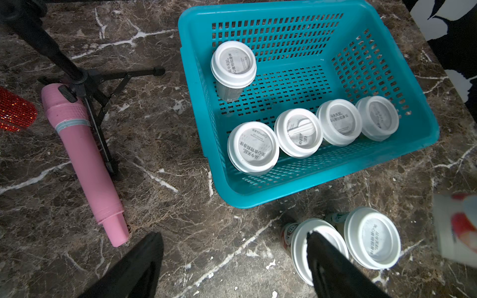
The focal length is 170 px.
For the pink slim bottle and the turquoise basket at (283,11), which is farther from the gripper's fingertips?
(A) the pink slim bottle (B) the turquoise basket
B

Should the gripper be moved down or up in the picture so that it moves toward the black tripod stand at (95,90)?
(A) down (B) up
B

Could you check if the black tripod stand at (95,90) is to the left or right of the turquoise basket at (283,11) in this image?
(A) left (B) right
A

